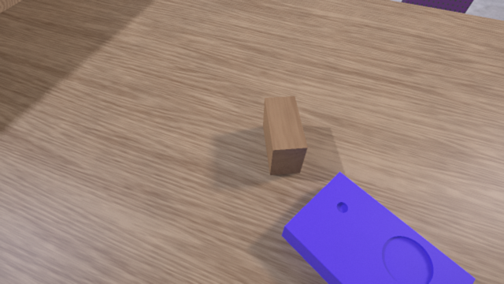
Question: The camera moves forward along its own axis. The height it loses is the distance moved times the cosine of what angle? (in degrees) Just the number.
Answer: 36

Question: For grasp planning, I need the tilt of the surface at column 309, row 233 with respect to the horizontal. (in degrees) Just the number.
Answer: 0

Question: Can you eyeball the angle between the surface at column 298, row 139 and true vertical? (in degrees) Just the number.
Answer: 90

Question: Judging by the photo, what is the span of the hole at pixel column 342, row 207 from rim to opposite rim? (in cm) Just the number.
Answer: 1.2

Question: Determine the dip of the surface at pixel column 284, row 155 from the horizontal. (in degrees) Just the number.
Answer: 90

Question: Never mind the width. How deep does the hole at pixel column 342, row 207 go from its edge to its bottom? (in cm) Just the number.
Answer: 0.4

